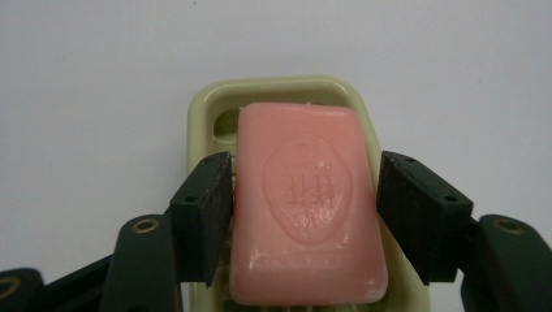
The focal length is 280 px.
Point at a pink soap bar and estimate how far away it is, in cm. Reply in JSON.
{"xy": [303, 200], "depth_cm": 8.5}
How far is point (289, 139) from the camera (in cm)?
9.4
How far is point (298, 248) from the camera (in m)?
0.078
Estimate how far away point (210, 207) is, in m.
0.073
